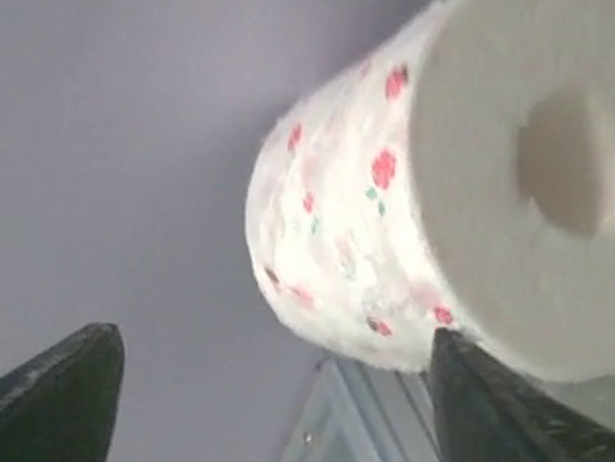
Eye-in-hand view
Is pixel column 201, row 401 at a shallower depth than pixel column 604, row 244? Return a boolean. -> false
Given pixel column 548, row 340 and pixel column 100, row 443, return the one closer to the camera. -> pixel column 100, row 443
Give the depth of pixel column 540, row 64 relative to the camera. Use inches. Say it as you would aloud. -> eight inches
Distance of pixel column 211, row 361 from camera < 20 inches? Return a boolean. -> true
